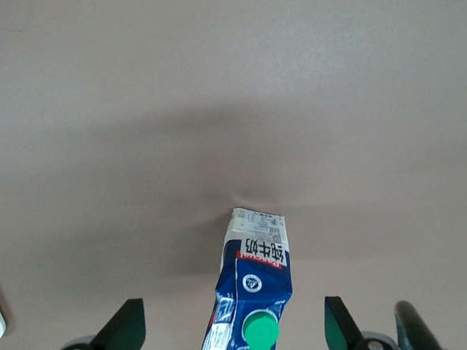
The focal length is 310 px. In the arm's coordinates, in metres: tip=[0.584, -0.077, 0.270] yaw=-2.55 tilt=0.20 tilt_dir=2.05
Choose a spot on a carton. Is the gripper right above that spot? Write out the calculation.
Carton: at (254, 289)
Where the gripper would land: (249, 171)
Offset right in the image ≈ 0.009 m
Offset up in the image ≈ -0.062 m
Image right, in the arm's axes = (cos(yaw), sin(yaw)) = (cos(-2.55), sin(-2.55)) = (-0.830, -0.558)
Image up, in the arm's axes = (-sin(yaw), cos(yaw)) = (0.558, -0.830)
Move = offset right × image right + offset up × image up = 0.009 × (-0.830, -0.558) + (-0.062) × (0.558, -0.830) = (-0.042, 0.046) m
Target = tip + move = (0.584, -0.077) + (-0.042, 0.046) = (0.542, -0.031) m
Distance to move = √((-0.042)² + 0.046²) = 0.062 m
Lined up (within 0.02 m)? 0.062 ≥ 0.02, so no
